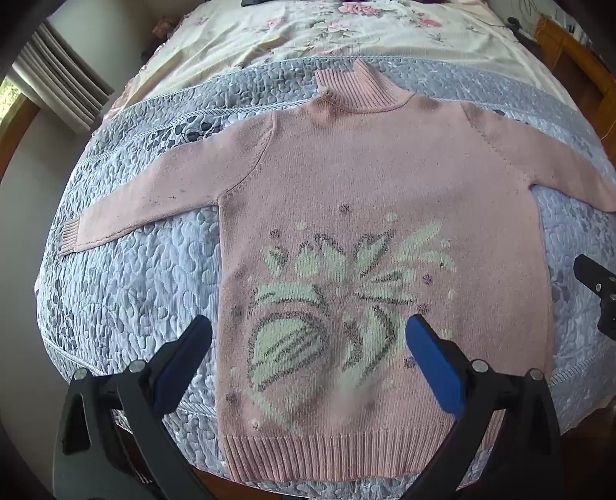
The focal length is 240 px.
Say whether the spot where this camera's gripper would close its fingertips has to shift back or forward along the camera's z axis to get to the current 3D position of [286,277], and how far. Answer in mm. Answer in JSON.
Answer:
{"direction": "forward", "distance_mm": 123}

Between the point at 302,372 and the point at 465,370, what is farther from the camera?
the point at 302,372

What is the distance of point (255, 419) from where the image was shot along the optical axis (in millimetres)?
209

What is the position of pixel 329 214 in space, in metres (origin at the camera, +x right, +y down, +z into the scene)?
(0.024, -0.045, 0.277)

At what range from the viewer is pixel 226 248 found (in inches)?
11.03

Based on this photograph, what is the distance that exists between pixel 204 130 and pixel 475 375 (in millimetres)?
478

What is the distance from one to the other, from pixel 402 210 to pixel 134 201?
428 mm

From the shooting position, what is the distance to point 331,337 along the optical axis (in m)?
0.229

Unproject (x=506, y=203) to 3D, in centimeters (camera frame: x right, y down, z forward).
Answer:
(27.3, -6.9, 23.9)

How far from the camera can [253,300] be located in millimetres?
249

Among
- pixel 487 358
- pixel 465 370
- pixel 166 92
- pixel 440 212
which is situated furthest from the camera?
pixel 166 92

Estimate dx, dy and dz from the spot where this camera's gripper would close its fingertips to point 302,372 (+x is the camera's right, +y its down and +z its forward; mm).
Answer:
(-7, 86, 89)

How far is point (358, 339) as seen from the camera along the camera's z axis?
0.228 m

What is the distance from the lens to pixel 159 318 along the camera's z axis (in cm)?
25.9

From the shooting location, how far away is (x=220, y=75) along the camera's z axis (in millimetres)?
421

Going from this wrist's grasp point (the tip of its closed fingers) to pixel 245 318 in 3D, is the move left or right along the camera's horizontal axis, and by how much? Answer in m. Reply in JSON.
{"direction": "left", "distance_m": 0.070}

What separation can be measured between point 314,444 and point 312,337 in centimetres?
12.7

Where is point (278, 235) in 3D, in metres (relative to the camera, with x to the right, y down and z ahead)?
(-0.035, -0.021, 0.274)

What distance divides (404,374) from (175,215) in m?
0.363

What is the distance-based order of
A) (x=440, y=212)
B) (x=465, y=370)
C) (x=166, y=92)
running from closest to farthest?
1. (x=465, y=370)
2. (x=440, y=212)
3. (x=166, y=92)

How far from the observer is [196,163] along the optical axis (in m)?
0.333

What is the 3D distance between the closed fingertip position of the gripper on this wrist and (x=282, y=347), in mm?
118

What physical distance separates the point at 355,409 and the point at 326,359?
0.066 metres

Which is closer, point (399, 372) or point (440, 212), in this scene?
point (399, 372)

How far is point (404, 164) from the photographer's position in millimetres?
291

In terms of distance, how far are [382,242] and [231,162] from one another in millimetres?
245

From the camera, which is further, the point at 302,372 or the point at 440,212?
the point at 440,212
